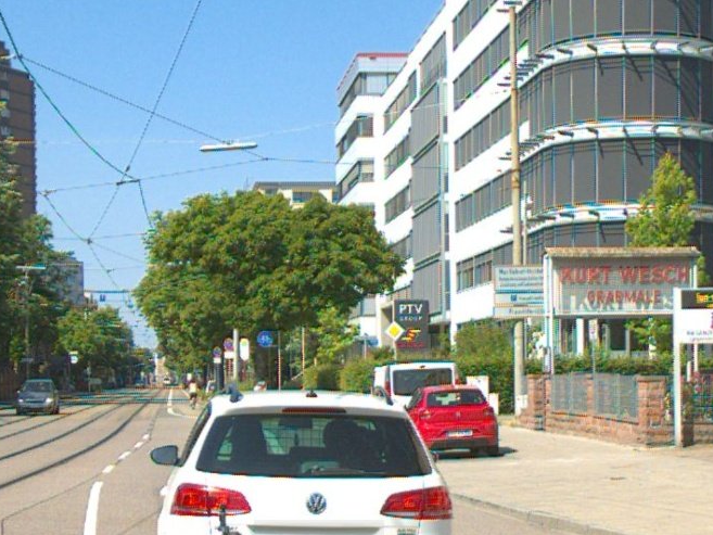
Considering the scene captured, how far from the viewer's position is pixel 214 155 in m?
53.1

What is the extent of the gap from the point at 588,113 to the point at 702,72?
16.2ft

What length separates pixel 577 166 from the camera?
6979 cm

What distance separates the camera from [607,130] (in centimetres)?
6981

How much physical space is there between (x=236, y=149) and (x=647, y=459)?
26.8m

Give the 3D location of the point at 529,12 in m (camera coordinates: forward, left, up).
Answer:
(74.58, -7.27, 10.22)

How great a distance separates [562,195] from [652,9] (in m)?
7.82

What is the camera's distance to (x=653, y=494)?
21.7 meters

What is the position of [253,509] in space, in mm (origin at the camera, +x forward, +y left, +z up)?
(9191, 542, -1217)

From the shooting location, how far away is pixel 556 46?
7099 cm

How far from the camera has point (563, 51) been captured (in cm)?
7092

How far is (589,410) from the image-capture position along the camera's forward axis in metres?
39.3

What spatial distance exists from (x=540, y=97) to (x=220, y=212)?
49.2 feet

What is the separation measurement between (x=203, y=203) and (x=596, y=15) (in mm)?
18450

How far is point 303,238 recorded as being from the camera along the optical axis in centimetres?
7281

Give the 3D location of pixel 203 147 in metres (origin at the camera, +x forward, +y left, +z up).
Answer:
(52.16, 4.54, 3.38)

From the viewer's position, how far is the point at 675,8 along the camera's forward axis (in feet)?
231
